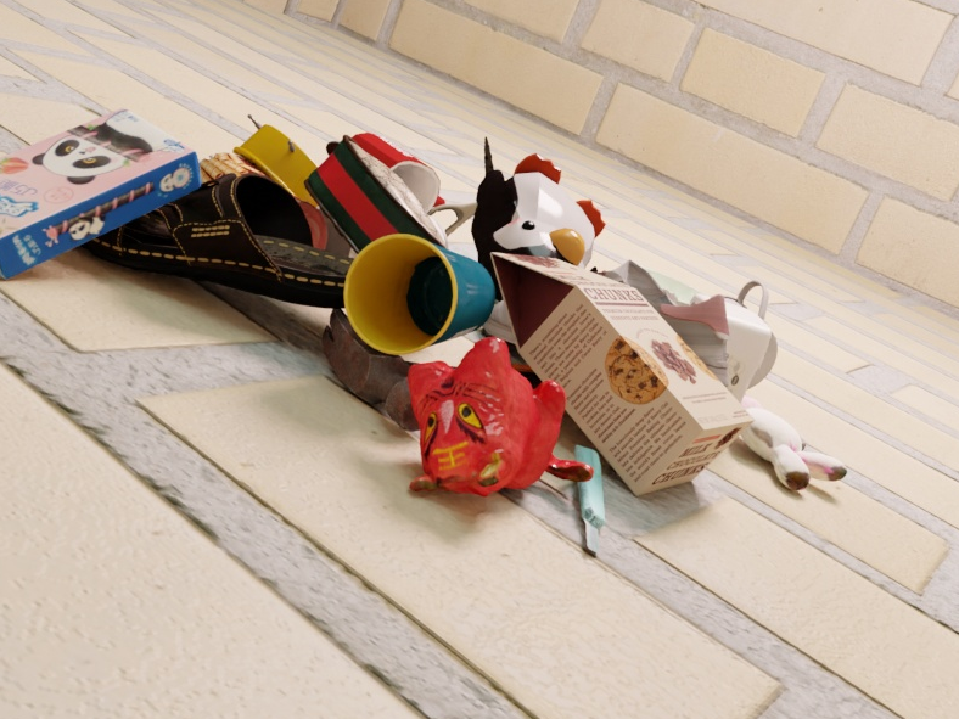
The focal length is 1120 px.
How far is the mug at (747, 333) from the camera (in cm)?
114.7
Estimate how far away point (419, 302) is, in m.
0.734
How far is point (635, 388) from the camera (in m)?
0.797
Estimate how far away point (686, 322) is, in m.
0.898
